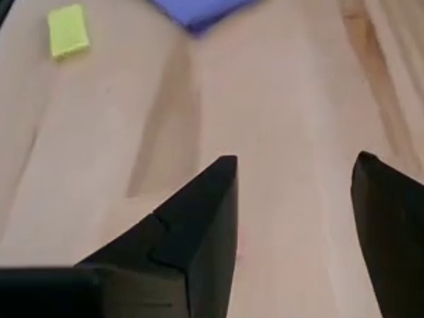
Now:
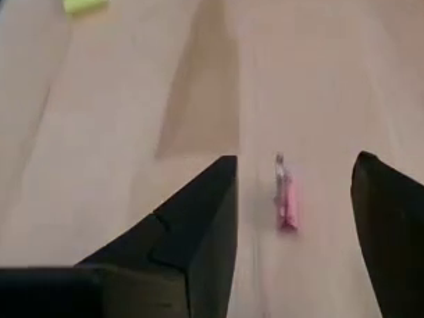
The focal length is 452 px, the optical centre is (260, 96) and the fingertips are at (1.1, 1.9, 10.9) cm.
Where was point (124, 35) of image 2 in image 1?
[103, 81]
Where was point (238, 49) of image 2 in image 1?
[201, 100]
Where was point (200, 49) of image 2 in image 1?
[169, 98]
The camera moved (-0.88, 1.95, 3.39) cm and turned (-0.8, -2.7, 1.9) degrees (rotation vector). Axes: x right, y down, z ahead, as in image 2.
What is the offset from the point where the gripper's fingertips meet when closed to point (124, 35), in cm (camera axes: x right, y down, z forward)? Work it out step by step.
Same point in image 1: (103, 81)
Lens distortion: small
With the camera's turn undone = (103, 81) rotated by (0.8, 2.7, -1.9) degrees = (126, 80)
Disparity in y = 80 - 35 = 45 px
Pixels from centre = 80 - 96 = -16 px
Depth = (focal length · move down - pixels from centre · move ahead) / disparity = (452 · 1.95 - (-16) · 3.39) / 45 = (881.4 - (-54.24)) / 45 = 935.64 / 45 = 20.8 cm
Right of the camera = (x - centre x) · depth / focal length = (124 - 260) · 20.8 / 452 = -6.3 cm
Down from the camera = (y - centre y) · depth / focal length = (35 - 96) · 20.8 / 452 = -2.8 cm
Offset = (right, down, depth) - fingertips = (-6.3, -2.8, 20.8) - (1.1, 1.9, 10.9) = (-7.4, -4.7, 9.9) cm
If I closed now, would that point be between the fingertips? no
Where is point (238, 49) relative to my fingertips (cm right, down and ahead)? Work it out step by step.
Same point in image 1: (201, 100)
Lens distortion: small
With the camera's turn undone = (201, 100) rotated by (0.8, 2.7, -1.9) degrees = (223, 95)
Disparity in y = 95 - 49 = 46 px
Pixels from centre = 95 - 96 = -1 px
Depth = (focal length · move down - pixels from centre · move ahead) / disparity = (452 · 1.95 - (-1) · 3.39) / 46 = (881.4 - (-3.39)) / 46 = 884.79 / 46 = 19.2 cm
Right of the camera = (x - centre x) · depth / focal length = (238 - 260) · 19.2 / 452 = -0.9 cm
Down from the camera = (y - centre y) · depth / focal length = (49 - 96) · 19.2 / 452 = -2.0 cm
Offset = (right, down, depth) - fingertips = (-0.9, -2.0, 19.2) - (1.1, 1.9, 10.9) = (-2.0, -3.9, 8.3) cm
If I closed now, would that point be between the fingertips? no
